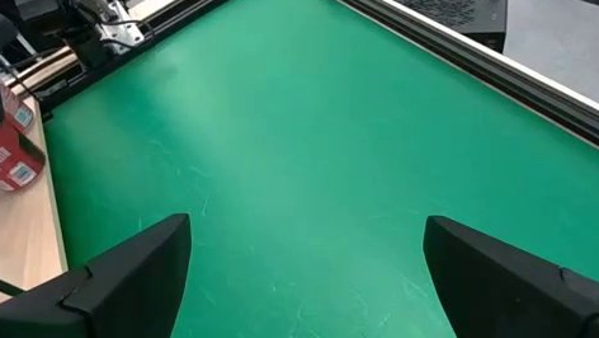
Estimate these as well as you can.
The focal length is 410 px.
If you measured straight from the spot at pixel (164, 19) to the spot at pixel (575, 248) with a ruler, what would you get? Answer in a sentence. Answer: The distance is about 681 mm.
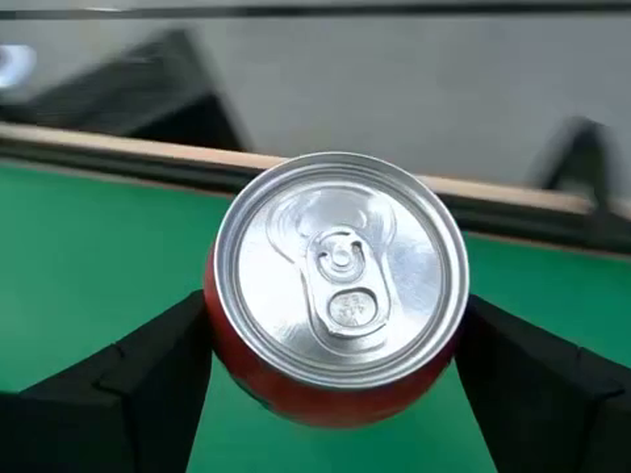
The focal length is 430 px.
If you measured straight from the spot at pixel (590, 155) to the spot at pixel (207, 111) with a ruler, what would you get? Answer in a sentence. Answer: The distance is about 712 mm.
